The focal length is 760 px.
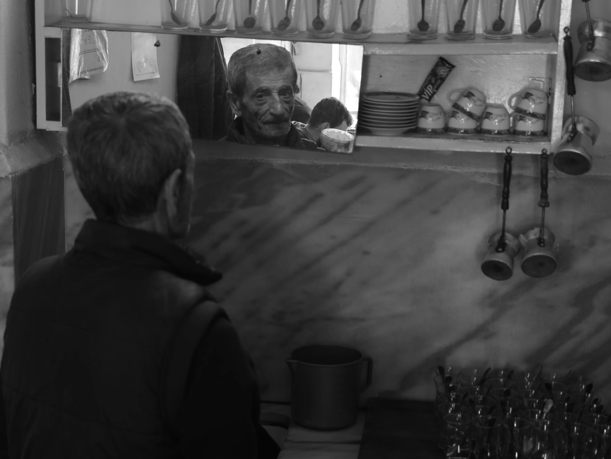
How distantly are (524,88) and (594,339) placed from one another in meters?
0.71

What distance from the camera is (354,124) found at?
1.85 meters

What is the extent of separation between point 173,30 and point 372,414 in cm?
114

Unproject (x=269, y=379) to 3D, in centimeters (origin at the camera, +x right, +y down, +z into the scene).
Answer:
(-11, 44, 221)

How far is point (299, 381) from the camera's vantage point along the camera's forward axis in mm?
2018

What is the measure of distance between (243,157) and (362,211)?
0.36 metres

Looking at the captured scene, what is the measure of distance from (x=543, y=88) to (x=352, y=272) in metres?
0.69

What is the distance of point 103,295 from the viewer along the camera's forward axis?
3.33 feet

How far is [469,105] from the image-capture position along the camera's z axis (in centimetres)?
188

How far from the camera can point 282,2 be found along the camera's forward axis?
186cm

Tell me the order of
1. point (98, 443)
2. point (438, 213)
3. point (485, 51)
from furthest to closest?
point (438, 213)
point (485, 51)
point (98, 443)

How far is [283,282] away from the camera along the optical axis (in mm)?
2152

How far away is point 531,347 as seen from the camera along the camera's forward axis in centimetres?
208

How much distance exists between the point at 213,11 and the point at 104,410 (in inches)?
47.5

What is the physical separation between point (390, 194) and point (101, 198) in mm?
1140

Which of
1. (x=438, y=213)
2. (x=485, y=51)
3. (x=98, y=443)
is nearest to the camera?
(x=98, y=443)

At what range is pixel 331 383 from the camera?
1979 millimetres

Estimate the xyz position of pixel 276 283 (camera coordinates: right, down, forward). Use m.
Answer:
(-0.08, 0.16, 2.16)

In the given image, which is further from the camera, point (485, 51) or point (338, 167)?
point (338, 167)

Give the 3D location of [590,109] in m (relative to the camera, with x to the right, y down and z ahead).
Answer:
(0.72, -0.30, 1.93)

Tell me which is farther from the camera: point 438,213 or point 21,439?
point 438,213

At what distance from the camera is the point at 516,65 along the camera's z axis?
1941mm

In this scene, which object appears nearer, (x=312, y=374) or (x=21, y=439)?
(x=21, y=439)
